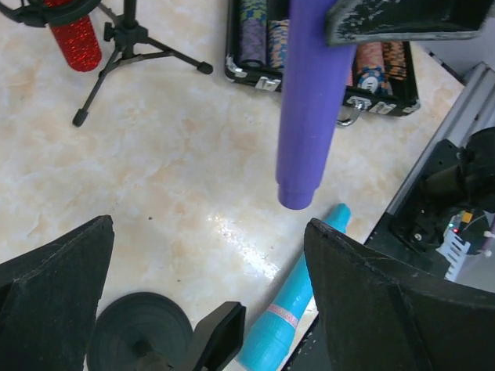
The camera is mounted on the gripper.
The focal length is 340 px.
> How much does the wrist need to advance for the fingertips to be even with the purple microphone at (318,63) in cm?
6.3
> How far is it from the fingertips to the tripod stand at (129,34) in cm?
31.4
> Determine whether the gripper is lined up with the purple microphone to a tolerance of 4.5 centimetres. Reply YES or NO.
NO.
